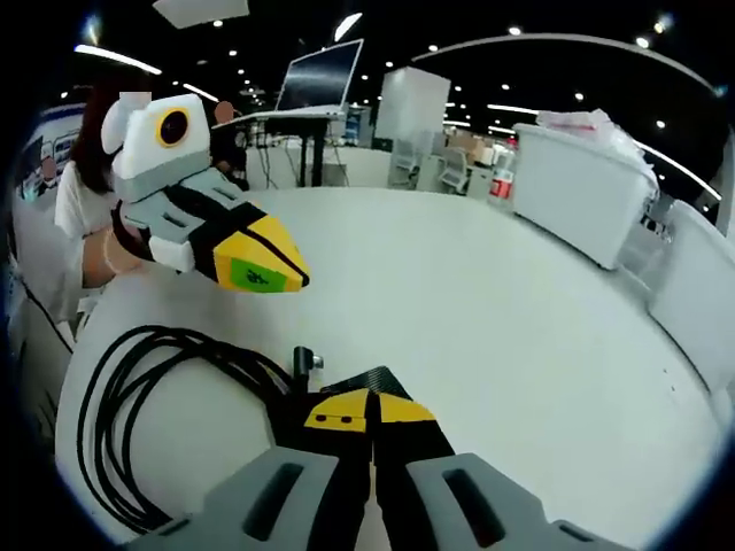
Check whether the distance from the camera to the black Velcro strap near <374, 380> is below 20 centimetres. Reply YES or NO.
YES.
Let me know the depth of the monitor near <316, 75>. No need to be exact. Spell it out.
Fifty-one centimetres.
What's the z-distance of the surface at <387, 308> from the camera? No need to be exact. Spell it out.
Eighteen centimetres.
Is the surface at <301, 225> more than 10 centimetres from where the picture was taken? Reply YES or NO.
YES.
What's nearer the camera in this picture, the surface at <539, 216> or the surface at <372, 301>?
The surface at <372, 301>.
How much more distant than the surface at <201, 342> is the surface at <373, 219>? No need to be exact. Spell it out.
Twenty-four centimetres.
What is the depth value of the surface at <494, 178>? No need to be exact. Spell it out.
Sixty-one centimetres.
